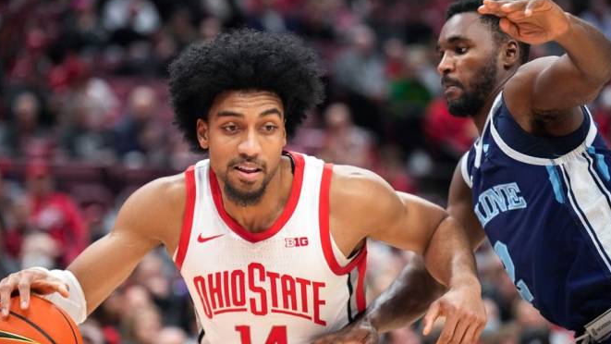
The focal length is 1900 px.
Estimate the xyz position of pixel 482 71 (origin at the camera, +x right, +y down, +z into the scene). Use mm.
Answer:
(823, -465, 8838)

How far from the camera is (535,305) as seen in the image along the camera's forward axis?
27.7ft

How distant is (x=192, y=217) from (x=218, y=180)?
0.25 m

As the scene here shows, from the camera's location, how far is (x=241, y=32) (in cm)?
965

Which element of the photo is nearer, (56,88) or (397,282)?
(397,282)

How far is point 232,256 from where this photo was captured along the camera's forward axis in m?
9.02

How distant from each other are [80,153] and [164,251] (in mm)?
2980

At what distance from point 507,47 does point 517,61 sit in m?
0.11

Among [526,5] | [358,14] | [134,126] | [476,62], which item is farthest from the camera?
[358,14]

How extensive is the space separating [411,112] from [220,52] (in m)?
19.4

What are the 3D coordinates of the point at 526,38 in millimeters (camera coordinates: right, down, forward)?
(847, -512, 7300)

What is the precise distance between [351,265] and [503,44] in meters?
1.29

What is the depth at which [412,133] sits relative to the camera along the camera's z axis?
28136 millimetres

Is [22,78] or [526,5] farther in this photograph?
[22,78]

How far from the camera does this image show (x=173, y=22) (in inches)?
1095

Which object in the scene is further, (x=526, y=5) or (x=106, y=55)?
(x=106, y=55)

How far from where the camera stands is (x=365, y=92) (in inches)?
1167

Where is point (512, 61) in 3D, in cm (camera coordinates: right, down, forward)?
(98, -52, 902)

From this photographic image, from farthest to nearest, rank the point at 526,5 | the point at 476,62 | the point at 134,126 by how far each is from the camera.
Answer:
the point at 134,126
the point at 476,62
the point at 526,5

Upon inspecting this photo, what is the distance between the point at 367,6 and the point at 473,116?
2621 cm

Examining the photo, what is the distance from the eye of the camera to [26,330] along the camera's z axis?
8079 millimetres

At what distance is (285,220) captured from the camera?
29.6 feet

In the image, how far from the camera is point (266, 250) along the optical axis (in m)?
8.99
